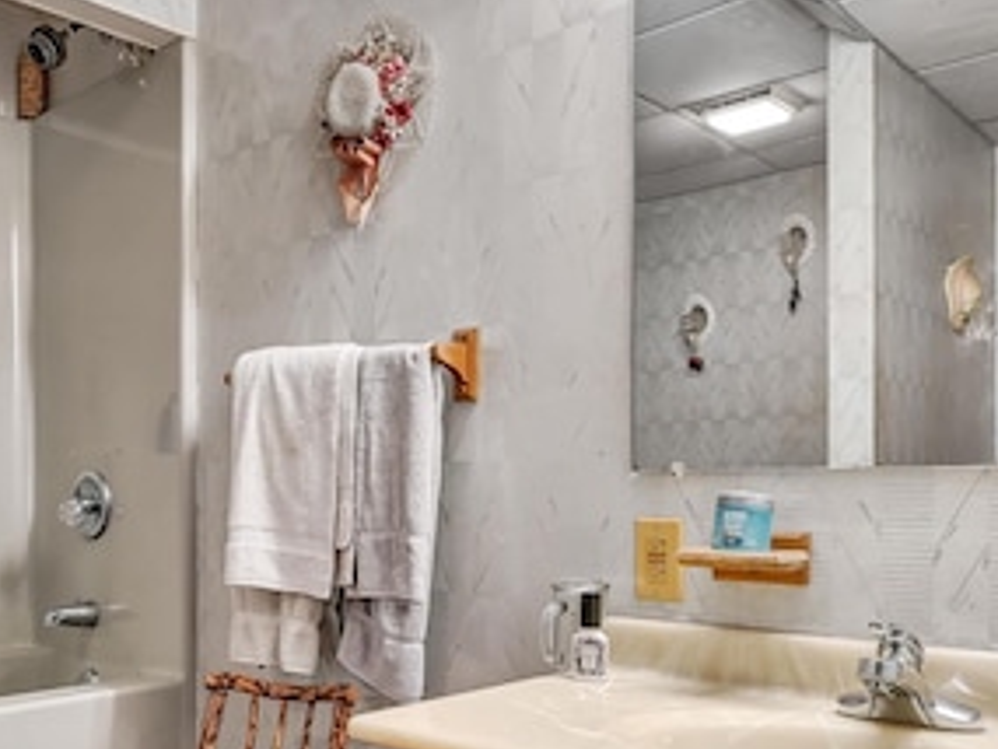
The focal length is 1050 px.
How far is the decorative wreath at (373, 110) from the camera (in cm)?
202.7
